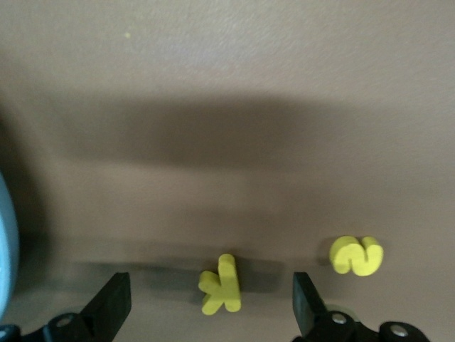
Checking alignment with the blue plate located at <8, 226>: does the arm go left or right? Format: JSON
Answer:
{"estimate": "left"}
